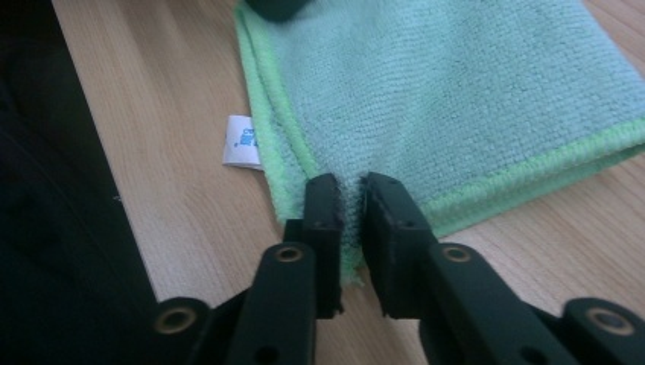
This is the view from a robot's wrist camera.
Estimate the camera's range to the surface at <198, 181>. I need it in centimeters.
13.4 centimetres
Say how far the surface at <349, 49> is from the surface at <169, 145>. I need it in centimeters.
8.6 centimetres
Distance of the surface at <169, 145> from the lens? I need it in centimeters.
14.3 centimetres
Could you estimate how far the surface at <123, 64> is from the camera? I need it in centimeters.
16.5 centimetres
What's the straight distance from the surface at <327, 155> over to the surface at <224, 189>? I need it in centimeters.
4.9 centimetres
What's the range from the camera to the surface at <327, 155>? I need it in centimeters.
10.7 centimetres
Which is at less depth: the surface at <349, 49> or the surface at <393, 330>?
The surface at <393, 330>
